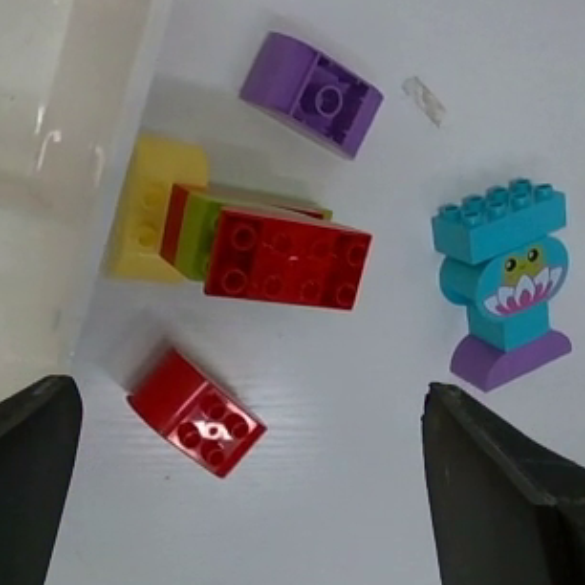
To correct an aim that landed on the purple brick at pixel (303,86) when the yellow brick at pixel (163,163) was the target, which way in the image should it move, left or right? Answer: left
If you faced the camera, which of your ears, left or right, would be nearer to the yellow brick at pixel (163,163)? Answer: right
